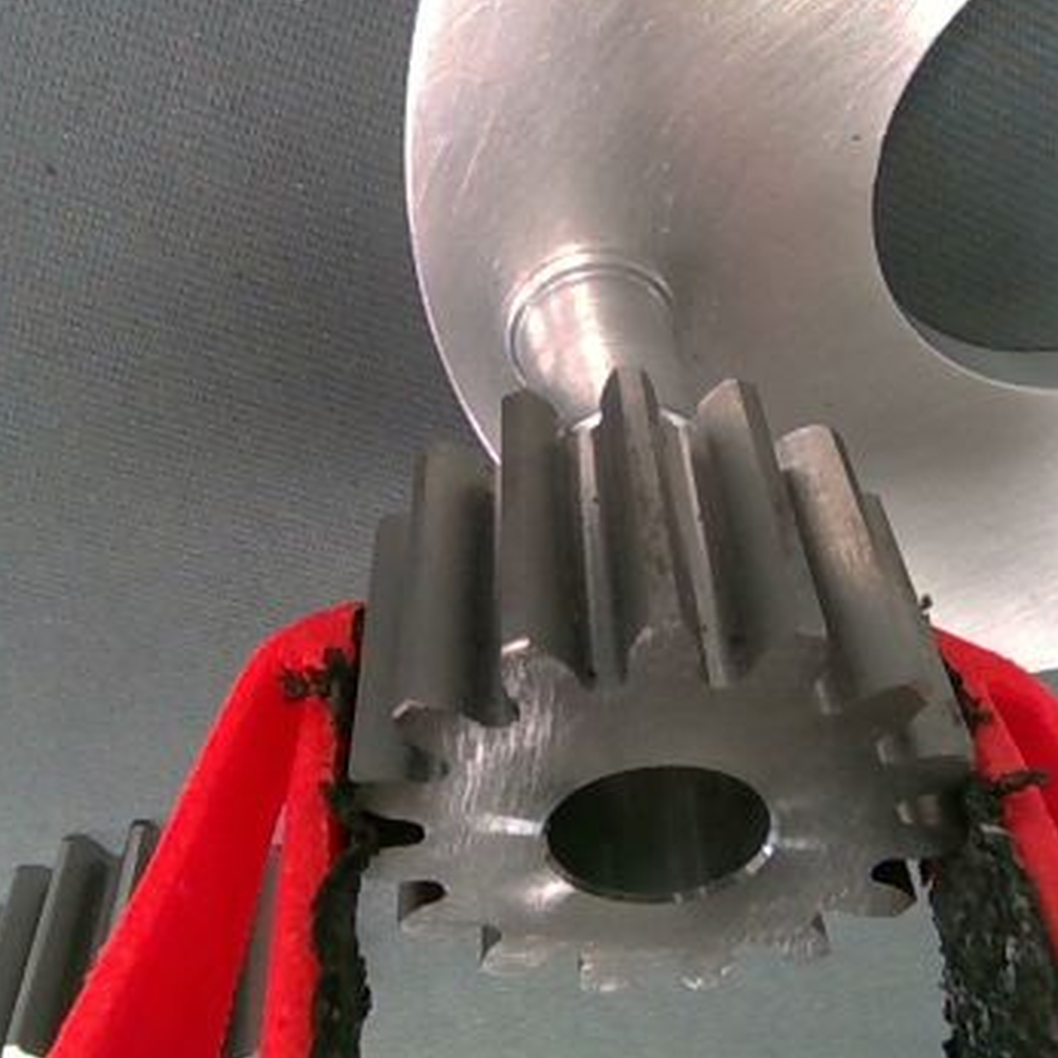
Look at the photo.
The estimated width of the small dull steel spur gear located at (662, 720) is 3.8 centimeters.
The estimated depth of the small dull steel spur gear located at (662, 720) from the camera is 7.3 centimeters.
